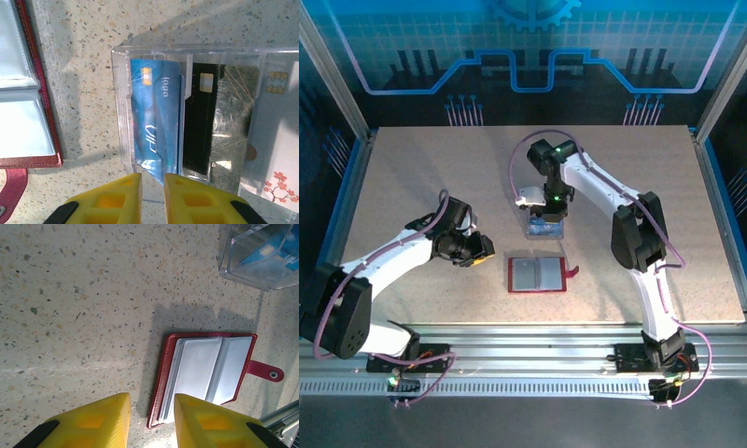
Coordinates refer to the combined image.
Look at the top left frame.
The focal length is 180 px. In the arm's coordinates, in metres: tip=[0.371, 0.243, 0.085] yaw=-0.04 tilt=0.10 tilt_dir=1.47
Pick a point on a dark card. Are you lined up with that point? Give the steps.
Dark card: pixel (198, 126)
Where the gripper would land: (152, 144)
Gap right in the image ≈ 0.028 m
Gap up in the image ≈ 0.018 m
Image right, in the arm's axes = (cos(yaw), sin(yaw)) = (cos(-0.04), sin(-0.04)) = (0.999, -0.040)
Image up, in the arm's axes = (-sin(yaw), cos(yaw)) = (0.040, 0.999)
Move = gap right · image right + gap up · image up = 0.028 · (0.999, -0.040) + 0.018 · (0.040, 0.999) = (0.029, 0.017) m
Goal = tip + move = (0.371, 0.243) + (0.029, 0.017) = (0.400, 0.260) m
Length of the move = √(0.029² + 0.017²) = 0.034 m
Lined up (within 0.02 m)? 0.034 ≥ 0.02, so no
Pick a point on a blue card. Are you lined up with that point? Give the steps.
Blue card: pixel (154, 121)
Where the gripper would land: (152, 144)
Gap right in the image ≈ 0.001 m
Gap up in the image ≈ 0.017 m
Image right, in the arm's axes = (cos(yaw), sin(yaw)) = (cos(-0.04), sin(-0.04)) = (0.999, -0.040)
Image up, in the arm's axes = (-sin(yaw), cos(yaw)) = (0.040, 0.999)
Move = gap right · image right + gap up · image up = 0.001 · (0.999, -0.040) + 0.017 · (0.040, 0.999) = (0.002, 0.017) m
Goal = tip + move = (0.371, 0.243) + (0.002, 0.017) = (0.373, 0.260) m
Length of the move = √(0.002² + 0.017²) = 0.017 m
Lined up (within 0.02 m)? 0.017 < 0.02, so yes
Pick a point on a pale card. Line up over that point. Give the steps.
Pale card: pixel (275, 140)
Where the gripper would land: (152, 144)
Gap right in the image ≈ 0.070 m
Gap up in the image ≈ 0.014 m
Image right, in the arm's axes = (cos(yaw), sin(yaw)) = (cos(-0.04), sin(-0.04)) = (0.999, -0.040)
Image up, in the arm's axes = (-sin(yaw), cos(yaw)) = (0.040, 0.999)
Move = gap right · image right + gap up · image up = 0.070 · (0.999, -0.040) + 0.014 · (0.040, 0.999) = (0.070, 0.011) m
Goal = tip + move = (0.371, 0.243) + (0.070, 0.011) = (0.441, 0.254) m
Length of the move = √(0.070² + 0.011²) = 0.071 m
Already lined up (within 0.02 m)? 0.071 ≥ 0.02, so no
